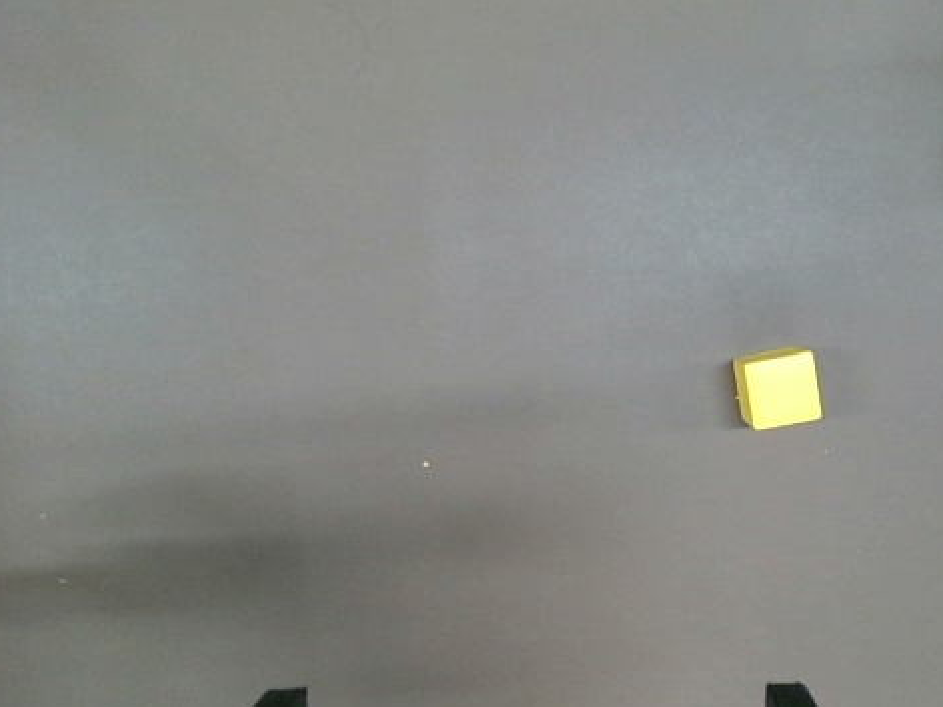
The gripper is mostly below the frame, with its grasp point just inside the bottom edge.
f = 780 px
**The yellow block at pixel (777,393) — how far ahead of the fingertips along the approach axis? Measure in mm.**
392 millimetres

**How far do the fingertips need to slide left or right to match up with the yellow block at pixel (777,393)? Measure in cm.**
right by 14.8 centimetres

